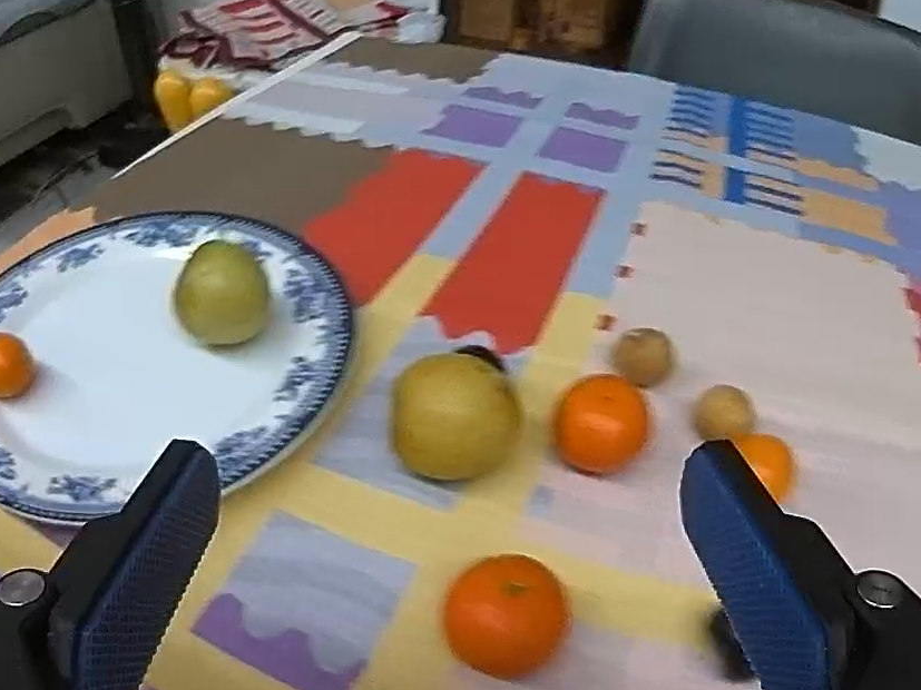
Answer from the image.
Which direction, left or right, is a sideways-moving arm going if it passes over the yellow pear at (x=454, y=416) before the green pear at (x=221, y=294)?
left

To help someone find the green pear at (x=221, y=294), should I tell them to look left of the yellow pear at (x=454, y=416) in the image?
yes

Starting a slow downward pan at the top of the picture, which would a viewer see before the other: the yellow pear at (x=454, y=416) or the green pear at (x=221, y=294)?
the green pear

